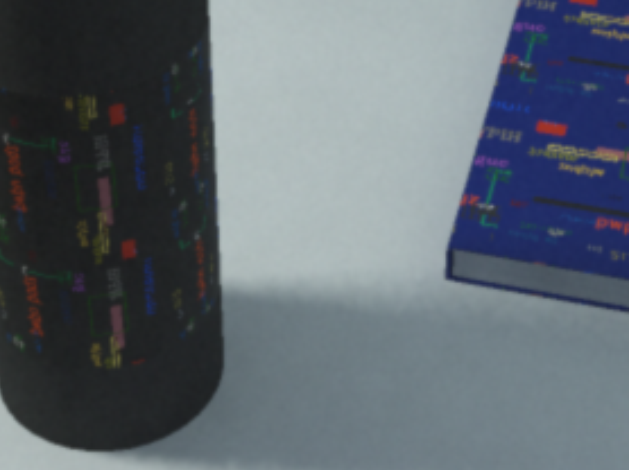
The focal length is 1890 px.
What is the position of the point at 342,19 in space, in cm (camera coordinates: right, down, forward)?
(1.2, -9.0, 78.8)

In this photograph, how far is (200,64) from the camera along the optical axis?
543 millimetres

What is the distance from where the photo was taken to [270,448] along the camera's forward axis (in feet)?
2.05

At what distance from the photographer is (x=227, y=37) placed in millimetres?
779

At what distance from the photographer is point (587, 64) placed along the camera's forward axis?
0.74 metres

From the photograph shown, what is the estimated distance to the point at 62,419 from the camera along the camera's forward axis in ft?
2.02

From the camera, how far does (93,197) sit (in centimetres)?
54.6

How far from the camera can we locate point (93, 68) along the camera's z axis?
0.51 m

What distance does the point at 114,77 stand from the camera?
51.8 centimetres

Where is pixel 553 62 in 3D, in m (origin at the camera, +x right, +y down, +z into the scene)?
(0.094, -0.068, 0.742)

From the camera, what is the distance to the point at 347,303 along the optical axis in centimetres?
67.1
